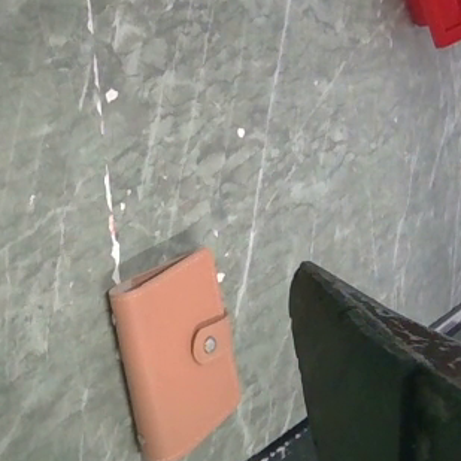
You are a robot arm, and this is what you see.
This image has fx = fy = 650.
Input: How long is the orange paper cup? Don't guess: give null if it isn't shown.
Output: null
Input: Report the longest visible dimension of the card holder. Don't guess: give null if it isn't shown.
Output: 5 inches
